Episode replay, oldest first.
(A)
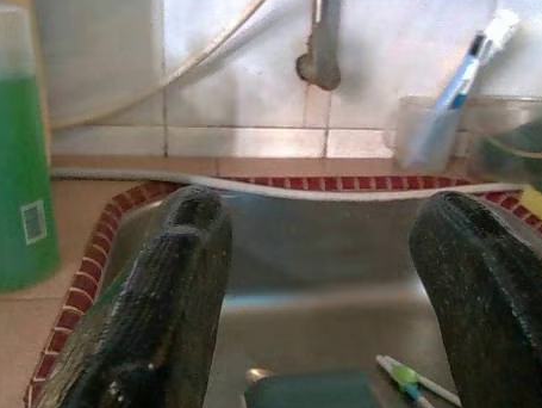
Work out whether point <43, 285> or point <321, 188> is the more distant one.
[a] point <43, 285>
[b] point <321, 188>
[b] point <321, 188>
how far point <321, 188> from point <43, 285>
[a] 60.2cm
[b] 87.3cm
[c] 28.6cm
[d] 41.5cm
[c] 28.6cm
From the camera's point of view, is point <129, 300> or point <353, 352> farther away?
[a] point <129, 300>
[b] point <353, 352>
[b] point <353, 352>
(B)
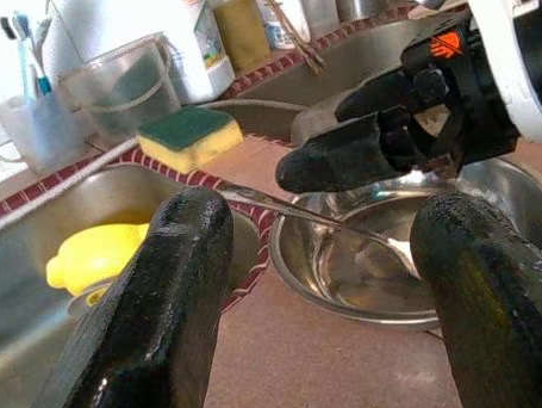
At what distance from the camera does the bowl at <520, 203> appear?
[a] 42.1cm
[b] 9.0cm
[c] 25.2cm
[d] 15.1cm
[c] 25.2cm
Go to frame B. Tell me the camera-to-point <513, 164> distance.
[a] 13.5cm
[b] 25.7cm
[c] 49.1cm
[b] 25.7cm
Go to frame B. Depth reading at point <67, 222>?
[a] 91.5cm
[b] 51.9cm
[b] 51.9cm
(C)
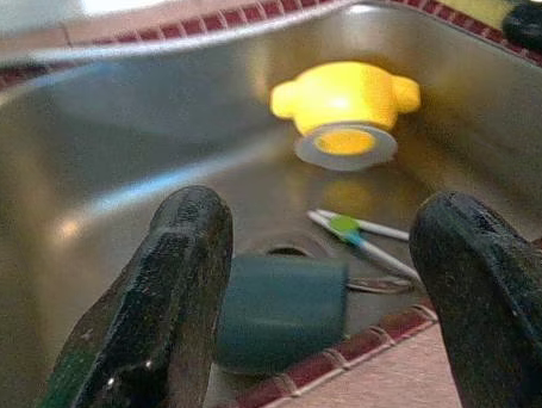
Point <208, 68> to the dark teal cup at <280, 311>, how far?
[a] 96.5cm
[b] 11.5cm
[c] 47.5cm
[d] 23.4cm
[d] 23.4cm
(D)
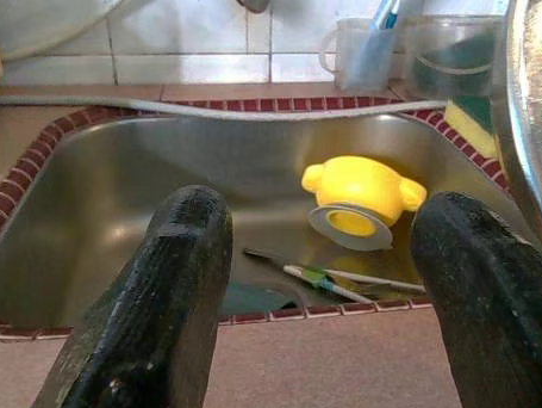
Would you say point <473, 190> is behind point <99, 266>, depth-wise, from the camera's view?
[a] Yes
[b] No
[b] No
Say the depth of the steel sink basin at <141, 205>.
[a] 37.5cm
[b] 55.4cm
[b] 55.4cm
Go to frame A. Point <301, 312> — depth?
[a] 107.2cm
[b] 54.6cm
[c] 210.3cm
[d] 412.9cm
[b] 54.6cm
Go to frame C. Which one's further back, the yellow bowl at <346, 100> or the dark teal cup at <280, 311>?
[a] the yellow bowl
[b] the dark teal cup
[a] the yellow bowl
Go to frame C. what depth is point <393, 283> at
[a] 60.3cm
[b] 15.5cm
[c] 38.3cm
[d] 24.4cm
[c] 38.3cm
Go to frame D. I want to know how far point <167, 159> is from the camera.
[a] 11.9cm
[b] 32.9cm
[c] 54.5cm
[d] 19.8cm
[c] 54.5cm
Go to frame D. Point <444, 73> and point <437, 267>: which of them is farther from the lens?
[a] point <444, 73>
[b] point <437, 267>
[a] point <444, 73>
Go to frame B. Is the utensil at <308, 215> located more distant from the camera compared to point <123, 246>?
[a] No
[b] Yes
[a] No
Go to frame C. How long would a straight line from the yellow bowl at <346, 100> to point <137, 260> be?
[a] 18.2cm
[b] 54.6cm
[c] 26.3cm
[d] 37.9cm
[d] 37.9cm
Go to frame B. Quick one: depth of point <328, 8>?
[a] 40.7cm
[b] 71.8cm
[b] 71.8cm
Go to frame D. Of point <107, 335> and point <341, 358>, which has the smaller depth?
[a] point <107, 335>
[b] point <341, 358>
[a] point <107, 335>
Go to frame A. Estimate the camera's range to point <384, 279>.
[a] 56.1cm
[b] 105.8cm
[a] 56.1cm
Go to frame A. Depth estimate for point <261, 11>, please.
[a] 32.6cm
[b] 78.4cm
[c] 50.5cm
[c] 50.5cm
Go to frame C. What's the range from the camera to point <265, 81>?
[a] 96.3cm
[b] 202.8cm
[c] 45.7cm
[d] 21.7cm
[c] 45.7cm
